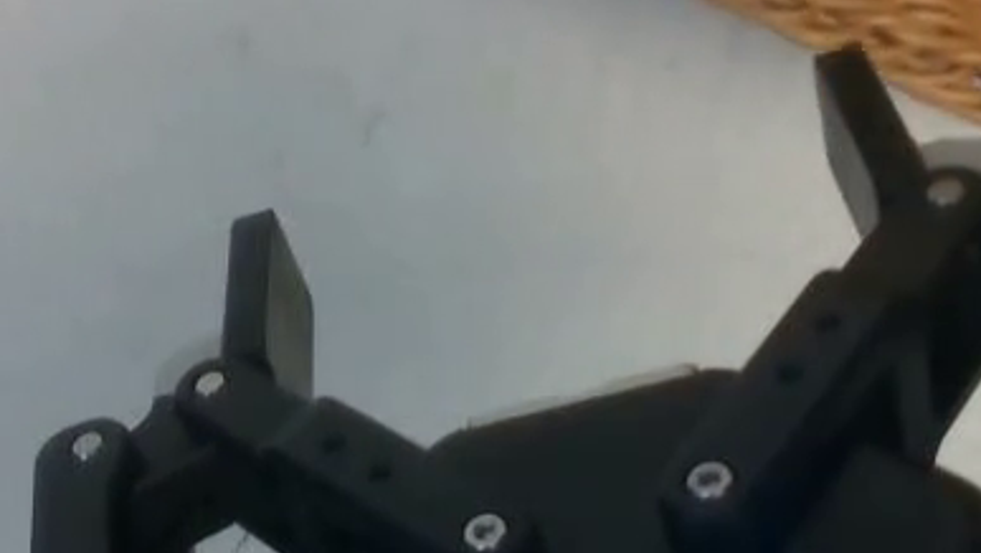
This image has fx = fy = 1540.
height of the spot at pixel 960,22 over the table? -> 2.0 in
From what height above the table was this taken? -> 14.4 in
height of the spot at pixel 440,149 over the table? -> 0.0 in
